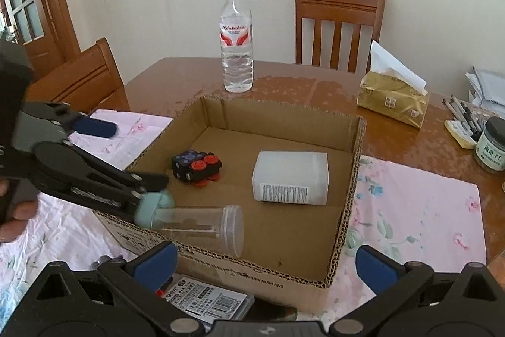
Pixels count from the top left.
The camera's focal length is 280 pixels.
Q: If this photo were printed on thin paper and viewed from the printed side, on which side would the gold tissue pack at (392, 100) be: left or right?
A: right
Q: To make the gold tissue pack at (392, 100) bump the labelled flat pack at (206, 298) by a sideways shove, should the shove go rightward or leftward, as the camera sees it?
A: leftward
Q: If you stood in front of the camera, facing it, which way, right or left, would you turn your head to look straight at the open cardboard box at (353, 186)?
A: left
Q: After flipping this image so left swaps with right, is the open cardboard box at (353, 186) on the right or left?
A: left
